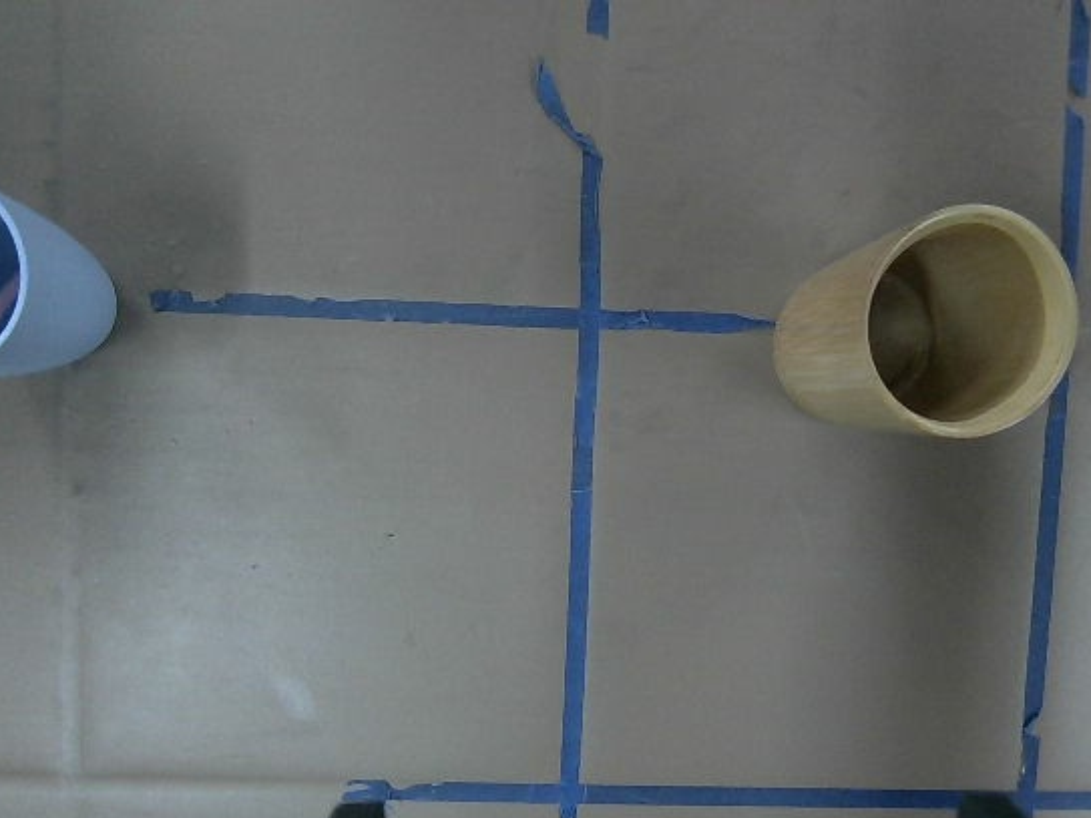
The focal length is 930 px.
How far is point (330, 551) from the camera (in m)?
0.46
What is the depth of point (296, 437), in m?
0.45
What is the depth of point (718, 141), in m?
0.45
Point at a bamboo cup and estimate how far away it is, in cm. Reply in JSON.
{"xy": [939, 330], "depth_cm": 44.4}
